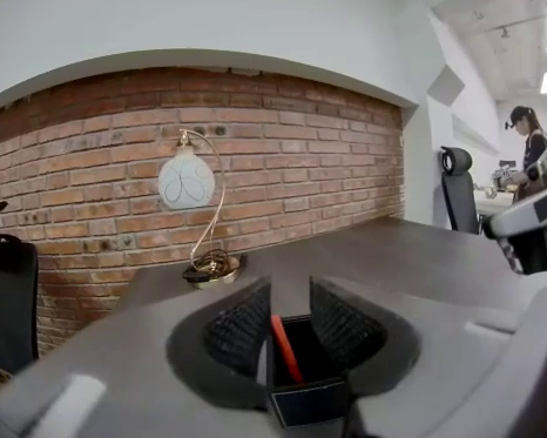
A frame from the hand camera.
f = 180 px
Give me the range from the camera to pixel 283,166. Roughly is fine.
65 centimeters

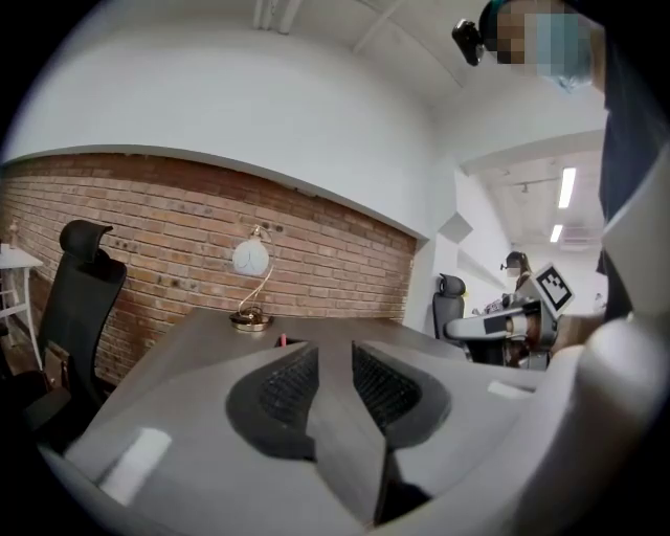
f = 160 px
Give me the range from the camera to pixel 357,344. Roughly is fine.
10 centimeters

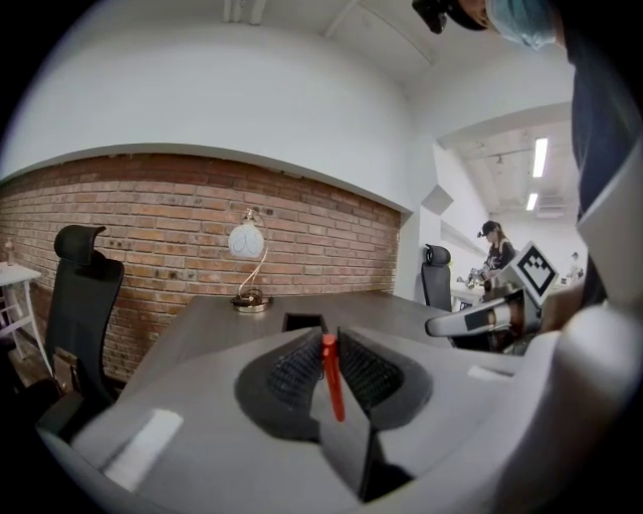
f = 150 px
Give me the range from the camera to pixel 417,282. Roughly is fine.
108 centimeters

